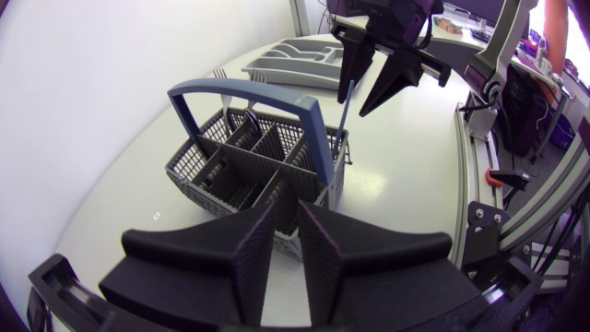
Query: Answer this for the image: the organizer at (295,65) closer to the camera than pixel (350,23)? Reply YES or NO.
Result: YES
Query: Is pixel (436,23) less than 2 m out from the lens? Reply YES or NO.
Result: YES
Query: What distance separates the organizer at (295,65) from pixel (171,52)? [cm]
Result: Roughly 47.1 cm
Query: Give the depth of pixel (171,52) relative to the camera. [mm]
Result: Roughly 632 mm
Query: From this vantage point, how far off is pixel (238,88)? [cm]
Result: Roughly 16.8 cm
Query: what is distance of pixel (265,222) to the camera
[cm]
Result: Roughly 7.7 cm
